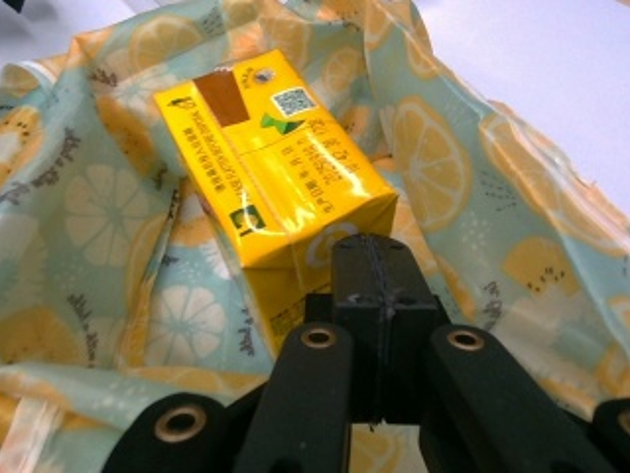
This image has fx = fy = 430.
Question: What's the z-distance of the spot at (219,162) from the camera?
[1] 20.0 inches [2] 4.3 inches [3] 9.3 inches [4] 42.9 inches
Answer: [2]

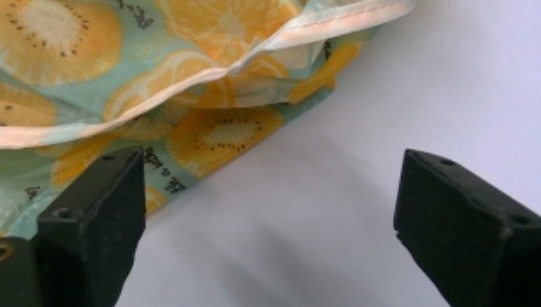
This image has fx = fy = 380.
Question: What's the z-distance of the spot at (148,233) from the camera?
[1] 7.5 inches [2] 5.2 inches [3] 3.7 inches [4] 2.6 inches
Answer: [2]

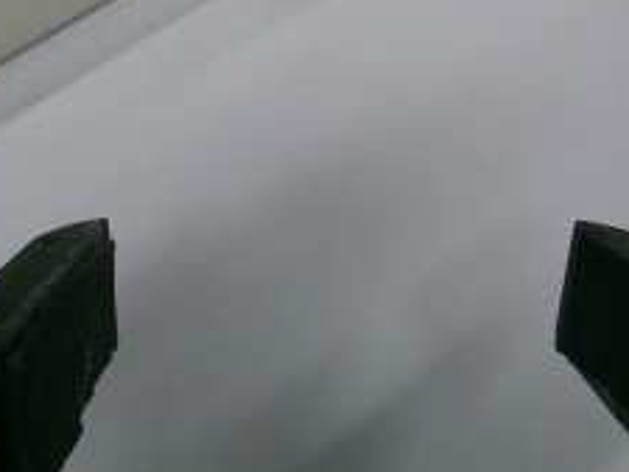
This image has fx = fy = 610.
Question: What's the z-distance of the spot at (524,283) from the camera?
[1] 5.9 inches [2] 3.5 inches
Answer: [1]

